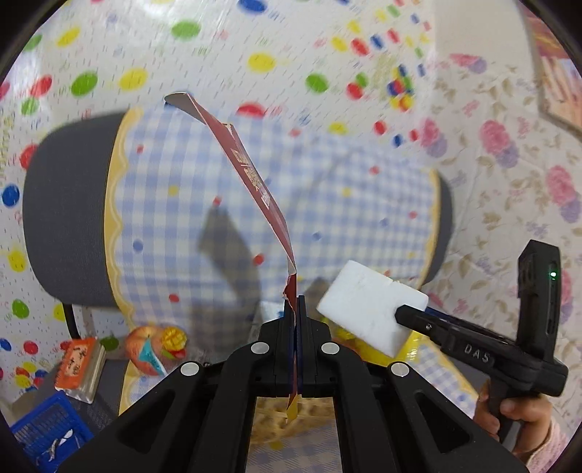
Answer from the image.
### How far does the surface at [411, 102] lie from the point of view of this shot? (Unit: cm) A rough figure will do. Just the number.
50

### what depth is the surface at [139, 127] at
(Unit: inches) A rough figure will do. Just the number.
8

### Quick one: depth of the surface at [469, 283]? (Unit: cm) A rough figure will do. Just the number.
53

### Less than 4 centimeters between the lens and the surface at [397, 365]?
no

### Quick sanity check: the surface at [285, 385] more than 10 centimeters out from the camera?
no

